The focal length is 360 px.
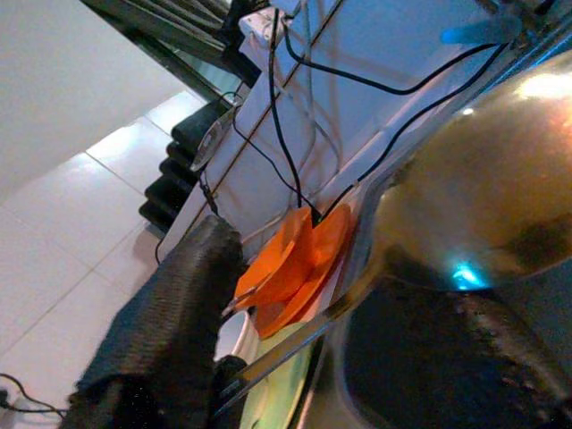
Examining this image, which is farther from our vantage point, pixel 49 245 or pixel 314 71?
pixel 49 245

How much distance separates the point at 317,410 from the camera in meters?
0.278

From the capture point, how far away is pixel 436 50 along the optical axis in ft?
1.465

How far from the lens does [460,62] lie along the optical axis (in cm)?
43.9

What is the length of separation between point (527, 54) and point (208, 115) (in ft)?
2.065

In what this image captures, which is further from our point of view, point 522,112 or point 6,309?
point 6,309

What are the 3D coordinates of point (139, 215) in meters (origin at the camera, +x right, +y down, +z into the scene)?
(-0.419, 0.019, 1.022)

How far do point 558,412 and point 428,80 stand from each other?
0.441 m

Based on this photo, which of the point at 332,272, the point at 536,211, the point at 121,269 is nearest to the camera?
the point at 536,211

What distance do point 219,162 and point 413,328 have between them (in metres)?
0.637

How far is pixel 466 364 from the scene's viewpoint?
2.57 inches

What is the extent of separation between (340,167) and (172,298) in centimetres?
56.7

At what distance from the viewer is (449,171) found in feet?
0.262

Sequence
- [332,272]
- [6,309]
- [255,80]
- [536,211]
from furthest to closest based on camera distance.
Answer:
[6,309] → [255,80] → [332,272] → [536,211]

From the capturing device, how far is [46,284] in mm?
815

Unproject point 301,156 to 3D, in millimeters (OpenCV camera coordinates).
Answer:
(28, -90, 614)

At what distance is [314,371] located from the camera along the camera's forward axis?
322 mm

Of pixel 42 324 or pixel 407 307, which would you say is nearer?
pixel 407 307

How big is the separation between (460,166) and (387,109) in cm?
48.0

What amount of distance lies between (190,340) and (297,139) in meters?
0.553

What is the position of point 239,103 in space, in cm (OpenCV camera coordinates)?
(-8.1, -18.5, 62.3)

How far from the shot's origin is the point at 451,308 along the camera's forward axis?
7.2 cm

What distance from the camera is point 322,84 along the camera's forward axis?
0.530 metres
